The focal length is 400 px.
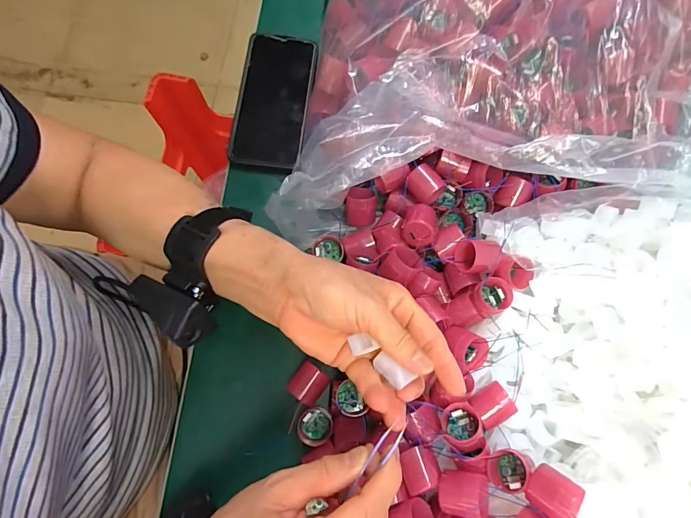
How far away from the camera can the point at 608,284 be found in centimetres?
31.7

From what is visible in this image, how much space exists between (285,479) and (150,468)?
0.947 ft

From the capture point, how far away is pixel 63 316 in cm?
26.3

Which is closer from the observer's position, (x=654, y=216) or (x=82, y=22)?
(x=654, y=216)

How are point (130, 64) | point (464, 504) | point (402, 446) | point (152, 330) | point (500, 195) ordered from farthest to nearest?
point (130, 64) → point (152, 330) → point (500, 195) → point (402, 446) → point (464, 504)

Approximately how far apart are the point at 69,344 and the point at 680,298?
446 mm

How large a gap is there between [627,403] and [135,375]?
0.445 m

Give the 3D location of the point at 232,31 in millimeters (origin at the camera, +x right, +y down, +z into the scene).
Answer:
(-375, -765, 1353)

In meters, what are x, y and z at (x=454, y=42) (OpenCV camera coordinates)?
(0.095, -0.186, 0.336)

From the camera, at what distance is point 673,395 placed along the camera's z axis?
0.294 m

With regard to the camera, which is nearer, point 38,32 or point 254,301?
point 254,301

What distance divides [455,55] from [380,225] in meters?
0.159

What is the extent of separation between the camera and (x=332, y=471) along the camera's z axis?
9.09 inches

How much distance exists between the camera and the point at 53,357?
249mm

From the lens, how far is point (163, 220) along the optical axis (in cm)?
31.0

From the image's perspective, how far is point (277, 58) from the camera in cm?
45.5

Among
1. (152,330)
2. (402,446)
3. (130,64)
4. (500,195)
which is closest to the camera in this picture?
(402,446)

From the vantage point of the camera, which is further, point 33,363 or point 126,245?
point 126,245

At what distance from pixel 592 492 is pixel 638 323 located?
0.135 metres

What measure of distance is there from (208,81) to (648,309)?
141.3 cm

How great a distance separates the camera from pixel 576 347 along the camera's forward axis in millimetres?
333

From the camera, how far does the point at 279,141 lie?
424 mm

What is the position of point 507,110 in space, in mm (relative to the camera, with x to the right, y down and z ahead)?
(138, -126, 329)
